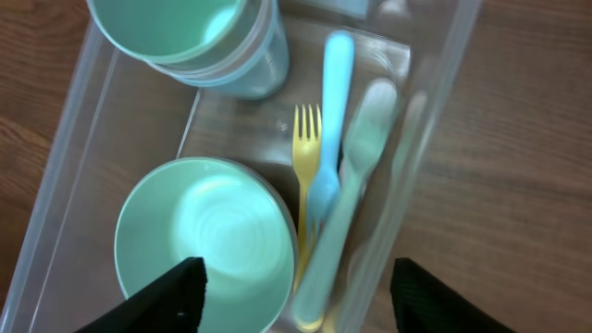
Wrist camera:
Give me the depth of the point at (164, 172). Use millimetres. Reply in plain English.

The camera sees the point at (164, 172) at a depth of 188 mm.

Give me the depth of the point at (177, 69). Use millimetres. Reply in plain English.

The camera sees the point at (177, 69) at a depth of 134 mm.

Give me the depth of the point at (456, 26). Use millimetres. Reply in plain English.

The camera sees the point at (456, 26) at a depth of 215 mm.

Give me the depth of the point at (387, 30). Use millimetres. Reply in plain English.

The camera sees the point at (387, 30) at a depth of 222 mm.

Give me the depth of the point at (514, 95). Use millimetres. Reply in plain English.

The camera sees the point at (514, 95) at a depth of 207 mm.

